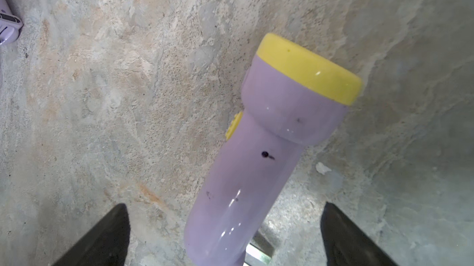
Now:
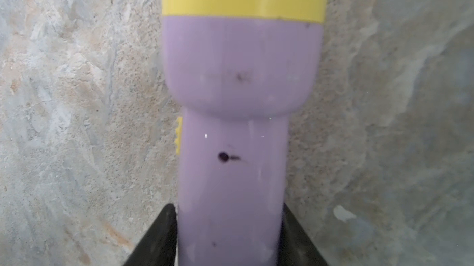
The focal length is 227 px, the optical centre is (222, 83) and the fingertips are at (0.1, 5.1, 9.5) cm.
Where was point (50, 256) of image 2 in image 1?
[88, 216]
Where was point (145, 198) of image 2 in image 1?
[176, 162]
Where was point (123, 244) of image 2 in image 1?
[154, 201]
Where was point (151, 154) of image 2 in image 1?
[184, 127]
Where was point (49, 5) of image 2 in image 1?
[114, 15]
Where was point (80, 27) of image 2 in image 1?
[137, 32]
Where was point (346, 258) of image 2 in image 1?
[324, 201]
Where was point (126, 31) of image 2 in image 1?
[173, 36]
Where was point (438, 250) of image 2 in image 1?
[385, 191]
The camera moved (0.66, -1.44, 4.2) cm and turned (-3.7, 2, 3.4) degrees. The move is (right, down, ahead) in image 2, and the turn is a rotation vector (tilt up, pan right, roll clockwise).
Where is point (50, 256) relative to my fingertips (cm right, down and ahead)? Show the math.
Match in image 1: (88, 216)
Lens distortion: small
Without the rotation = (88, 216) rotated by (3.7, -2, -3.4) degrees = (90, 207)
Shift in y = 207 − 256 = -49 px
Pixels from centre = 207 − 83 = 124 px
Depth = (focal length × move down − pixels from centre × move ahead) / shift = (227 × (-1.44) − 124 × 4.2) / (-49) = (-326.88 − 520.8) / (-49) = -847.68 / (-49) = 17.3 cm
Right of the camera ≈ -13.1 cm
Down from the camera ≈ 12.4 cm
From the fingertips = (right, down, depth) − fingertips = (-13.1, 12.4, 17.3) − (0.1, 5.1, 9.5) = (-13.2, 7.3, 7.8) cm
Between the fingers? no
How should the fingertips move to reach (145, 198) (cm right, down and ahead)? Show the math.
Match in image 1: (176, 162)
Lens distortion: small
Without the rotation = (176, 162) rotated by (3.7, -2, -3.4) degrees = (173, 149)
Shift in y = 149 − 198 = -49 px
Pixels from centre = 149 − 83 = 66 px
Depth = (focal length × move down − pixels from centre × move ahead) / shift = (227 × (-1.44) − 66 × 4.2) / (-49) = (-326.88 − 277.2) / (-49) = -604.08 / (-49) = 12.3 cm
Right of the camera ≈ -4.1 cm
Down from the camera ≈ 5.8 cm
From the fingertips = (right, down, depth) − fingertips = (-4.1, 5.8, 12.3) − (0.1, 5.1, 9.5) = (-4.2, 0.7, 2.8) cm
Between the fingers? no
